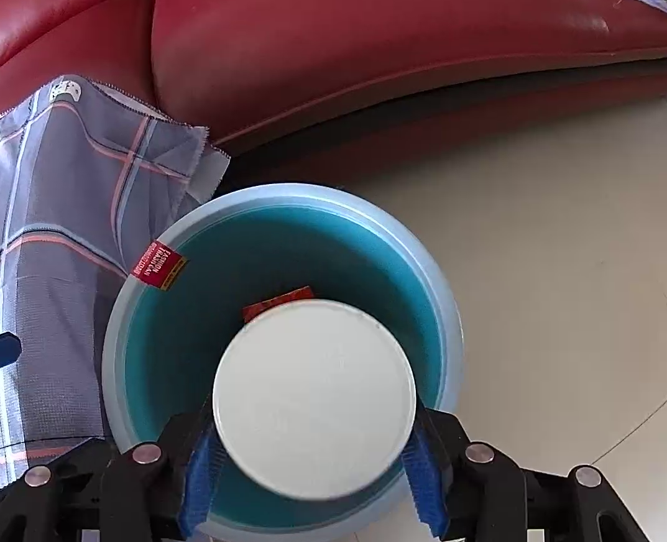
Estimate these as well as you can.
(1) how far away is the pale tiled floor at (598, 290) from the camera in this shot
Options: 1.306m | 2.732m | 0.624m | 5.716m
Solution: 0.624m
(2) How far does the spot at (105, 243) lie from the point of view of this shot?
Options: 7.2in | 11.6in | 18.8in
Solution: 11.6in
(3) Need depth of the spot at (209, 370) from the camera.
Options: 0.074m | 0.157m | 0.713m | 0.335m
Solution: 0.335m
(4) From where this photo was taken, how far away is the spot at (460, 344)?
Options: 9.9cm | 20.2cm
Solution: 20.2cm
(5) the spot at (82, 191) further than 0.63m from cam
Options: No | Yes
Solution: No
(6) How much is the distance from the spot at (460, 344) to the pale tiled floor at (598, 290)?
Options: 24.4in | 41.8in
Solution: 24.4in
